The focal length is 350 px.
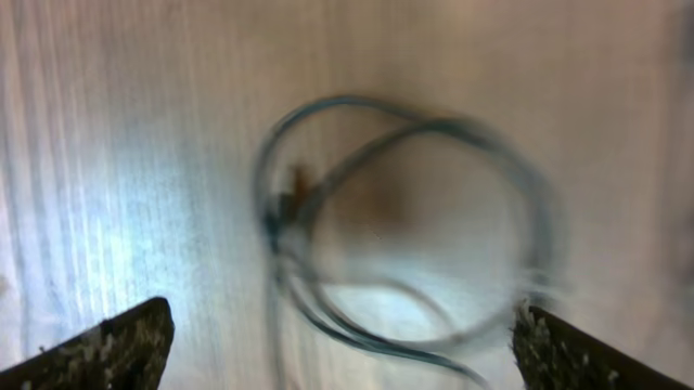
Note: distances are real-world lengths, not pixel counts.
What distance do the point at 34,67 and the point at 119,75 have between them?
3.7 centimetres

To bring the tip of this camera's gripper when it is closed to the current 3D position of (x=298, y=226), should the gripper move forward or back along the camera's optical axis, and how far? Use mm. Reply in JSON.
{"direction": "forward", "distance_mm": 72}

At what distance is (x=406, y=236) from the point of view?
169 mm

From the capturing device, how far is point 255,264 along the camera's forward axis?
0.169 metres

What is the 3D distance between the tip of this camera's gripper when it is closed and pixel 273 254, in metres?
0.082

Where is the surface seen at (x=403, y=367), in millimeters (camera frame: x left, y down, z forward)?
(-28, 87, 177)

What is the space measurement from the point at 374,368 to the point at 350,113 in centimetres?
12.7

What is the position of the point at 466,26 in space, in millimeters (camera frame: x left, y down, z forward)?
(-54, -77, 159)

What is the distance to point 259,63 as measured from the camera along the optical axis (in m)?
0.159

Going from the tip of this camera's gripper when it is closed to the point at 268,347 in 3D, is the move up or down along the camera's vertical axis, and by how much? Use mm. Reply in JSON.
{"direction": "down", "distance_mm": 42}

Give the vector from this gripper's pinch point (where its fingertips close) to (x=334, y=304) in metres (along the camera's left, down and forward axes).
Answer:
(0.006, 0.020, 0.077)

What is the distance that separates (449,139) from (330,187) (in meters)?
0.060

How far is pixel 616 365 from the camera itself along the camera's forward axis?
63mm

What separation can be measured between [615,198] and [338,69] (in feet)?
0.482

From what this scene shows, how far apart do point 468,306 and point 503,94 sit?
103 mm

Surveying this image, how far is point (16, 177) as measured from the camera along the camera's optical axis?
16.2 centimetres

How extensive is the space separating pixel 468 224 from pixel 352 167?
0.062m

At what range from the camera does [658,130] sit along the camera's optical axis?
0.166m

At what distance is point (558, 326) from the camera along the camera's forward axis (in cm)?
7.8

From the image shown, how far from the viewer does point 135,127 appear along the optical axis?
16.1 centimetres

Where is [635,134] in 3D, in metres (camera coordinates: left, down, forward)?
(-0.137, -0.029, 0.166)

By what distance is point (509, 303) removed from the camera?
0.572 feet
